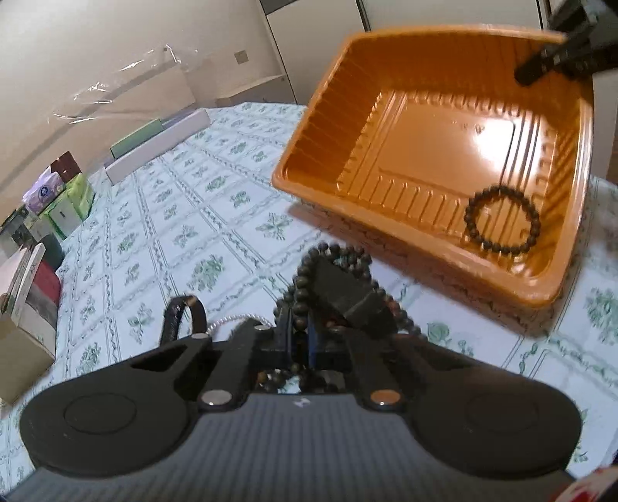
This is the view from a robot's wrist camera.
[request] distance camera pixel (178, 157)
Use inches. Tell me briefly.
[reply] I'd say 24.9 inches.
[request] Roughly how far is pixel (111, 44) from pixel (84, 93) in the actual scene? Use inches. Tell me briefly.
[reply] Approximately 13.5 inches.
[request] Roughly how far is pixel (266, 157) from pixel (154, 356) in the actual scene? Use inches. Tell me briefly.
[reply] My estimate is 16.1 inches.
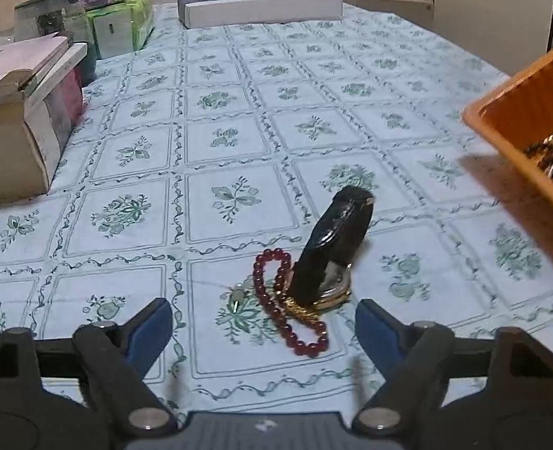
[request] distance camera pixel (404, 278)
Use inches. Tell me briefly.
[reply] I'd say 8.3 inches.
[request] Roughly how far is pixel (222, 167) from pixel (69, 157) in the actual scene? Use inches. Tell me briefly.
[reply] Approximately 6.4 inches.
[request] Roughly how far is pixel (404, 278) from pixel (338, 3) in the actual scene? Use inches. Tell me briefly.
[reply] My estimate is 30.6 inches.
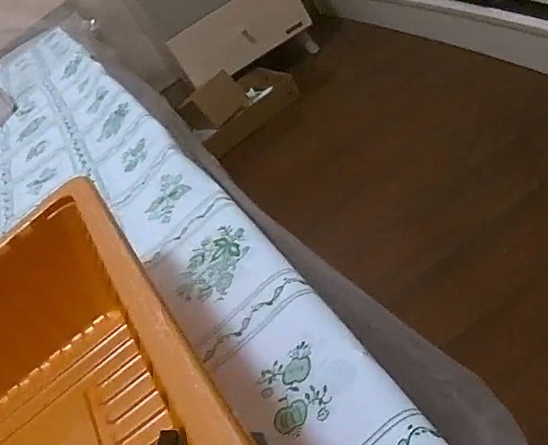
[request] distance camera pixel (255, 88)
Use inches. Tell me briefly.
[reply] I'd say 66.5 inches.
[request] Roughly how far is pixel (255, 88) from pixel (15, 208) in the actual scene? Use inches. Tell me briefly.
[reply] Approximately 48.7 inches.
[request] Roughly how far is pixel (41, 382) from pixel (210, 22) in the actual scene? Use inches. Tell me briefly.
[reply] My estimate is 58.8 inches.
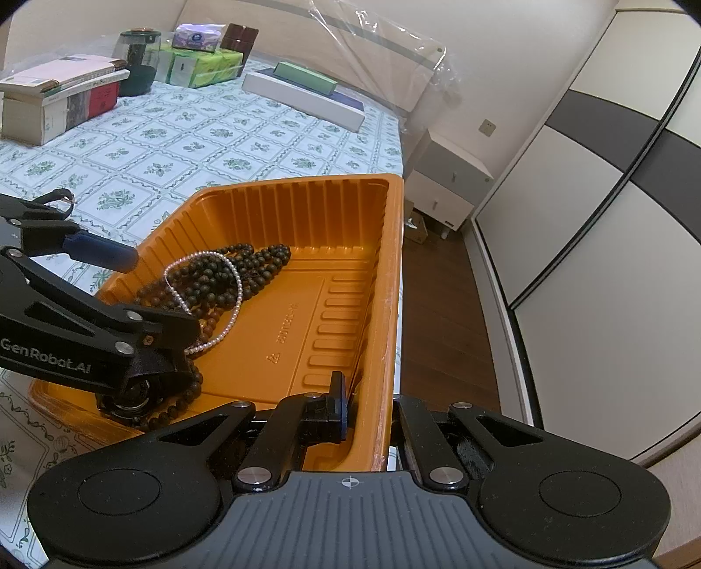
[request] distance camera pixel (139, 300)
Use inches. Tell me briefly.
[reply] I'd say 8.1 inches.
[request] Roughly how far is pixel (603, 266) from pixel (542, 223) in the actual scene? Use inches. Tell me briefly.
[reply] Approximately 18.2 inches.
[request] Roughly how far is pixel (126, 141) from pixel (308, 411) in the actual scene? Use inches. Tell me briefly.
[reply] My estimate is 20.5 inches.
